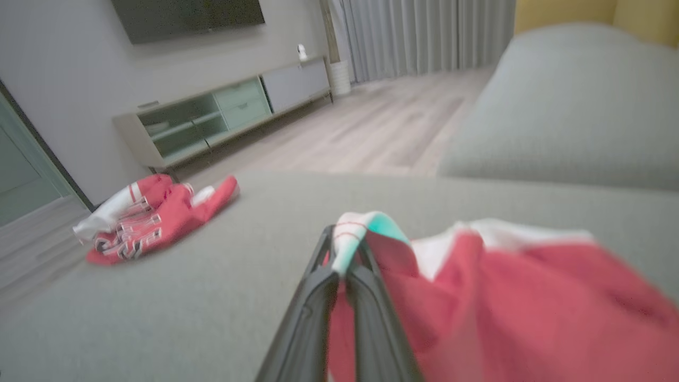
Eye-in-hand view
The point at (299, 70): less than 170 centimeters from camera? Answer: No
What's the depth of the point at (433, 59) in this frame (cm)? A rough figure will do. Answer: 316 centimeters
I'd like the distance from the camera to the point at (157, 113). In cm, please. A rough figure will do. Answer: 171 centimeters
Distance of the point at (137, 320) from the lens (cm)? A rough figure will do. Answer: 25 centimeters
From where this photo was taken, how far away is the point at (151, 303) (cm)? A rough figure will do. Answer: 26 centimeters
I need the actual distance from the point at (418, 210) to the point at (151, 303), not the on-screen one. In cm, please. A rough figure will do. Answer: 29 centimeters
